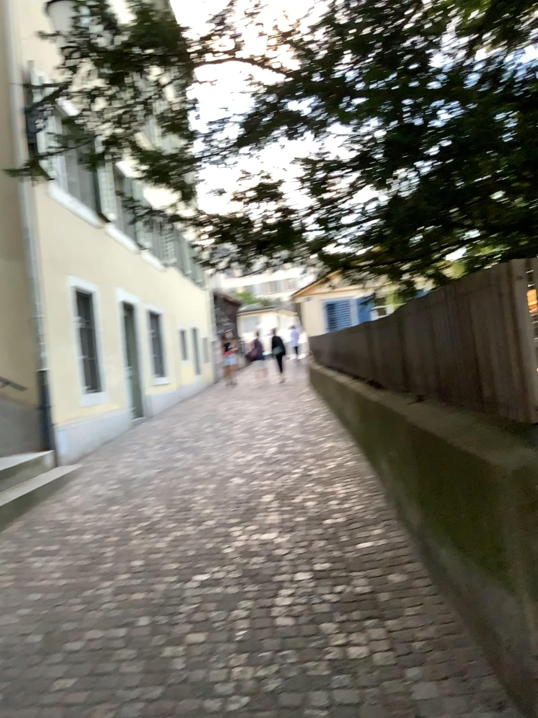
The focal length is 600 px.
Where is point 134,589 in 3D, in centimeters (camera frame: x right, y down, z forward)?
(-76, 136, 345)

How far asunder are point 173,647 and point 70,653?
48 centimetres

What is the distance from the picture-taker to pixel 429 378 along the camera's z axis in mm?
3225

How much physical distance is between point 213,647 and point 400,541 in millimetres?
1453

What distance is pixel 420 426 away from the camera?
301cm

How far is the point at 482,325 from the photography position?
102 inches

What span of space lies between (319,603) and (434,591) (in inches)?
23.1

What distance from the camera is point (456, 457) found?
2.47 m

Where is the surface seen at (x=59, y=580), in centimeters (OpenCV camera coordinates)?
(-126, 139, 363)

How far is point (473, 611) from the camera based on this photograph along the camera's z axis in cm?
239

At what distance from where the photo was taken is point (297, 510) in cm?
468

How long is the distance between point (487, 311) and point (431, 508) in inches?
39.4

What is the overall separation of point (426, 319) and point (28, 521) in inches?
137

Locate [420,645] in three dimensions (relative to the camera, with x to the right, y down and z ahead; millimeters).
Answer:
(668, 1285, 2629)

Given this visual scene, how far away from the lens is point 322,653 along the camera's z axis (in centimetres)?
265

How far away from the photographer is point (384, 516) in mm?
4230

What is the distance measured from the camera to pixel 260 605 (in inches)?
124
